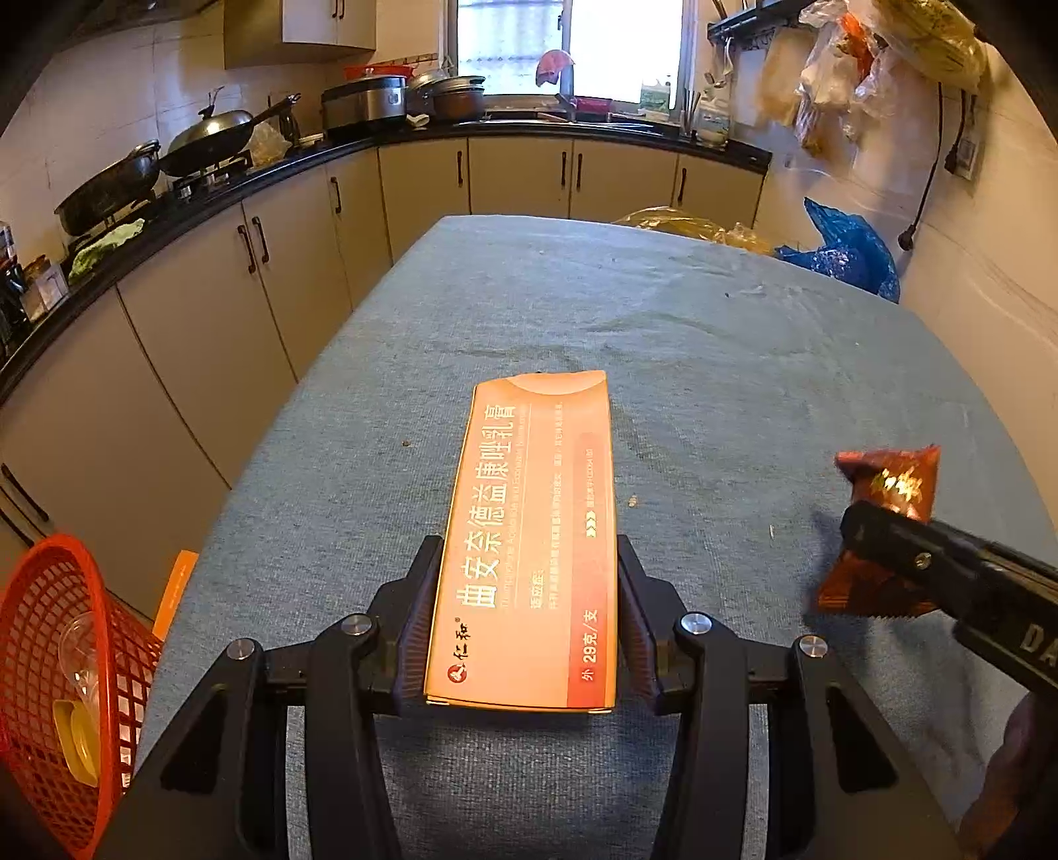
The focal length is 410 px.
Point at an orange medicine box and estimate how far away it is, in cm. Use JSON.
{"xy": [523, 634], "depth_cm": 9.1}
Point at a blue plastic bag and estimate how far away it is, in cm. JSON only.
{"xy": [854, 255], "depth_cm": 55.0}
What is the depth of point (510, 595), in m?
0.10
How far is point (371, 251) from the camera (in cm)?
134.9
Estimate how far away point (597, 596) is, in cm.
9.6
